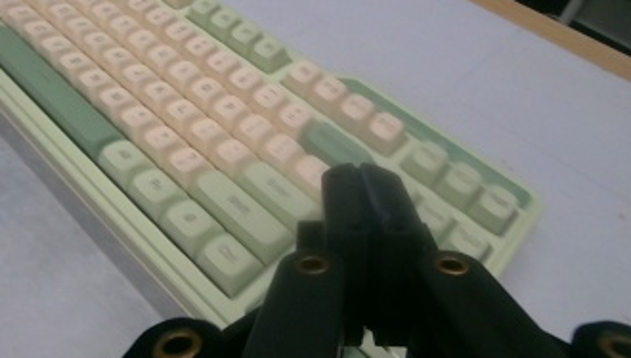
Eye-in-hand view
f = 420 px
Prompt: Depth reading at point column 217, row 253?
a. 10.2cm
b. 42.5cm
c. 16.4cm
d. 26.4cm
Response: c

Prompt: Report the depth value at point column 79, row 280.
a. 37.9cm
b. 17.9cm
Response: b

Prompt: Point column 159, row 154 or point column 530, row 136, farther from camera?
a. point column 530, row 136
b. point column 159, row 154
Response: a

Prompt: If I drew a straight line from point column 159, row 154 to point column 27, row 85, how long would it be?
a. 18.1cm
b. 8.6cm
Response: b

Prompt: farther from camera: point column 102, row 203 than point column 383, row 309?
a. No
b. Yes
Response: b

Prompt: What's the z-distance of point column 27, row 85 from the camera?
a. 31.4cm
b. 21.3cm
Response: b

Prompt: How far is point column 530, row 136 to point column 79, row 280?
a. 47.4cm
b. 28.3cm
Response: b

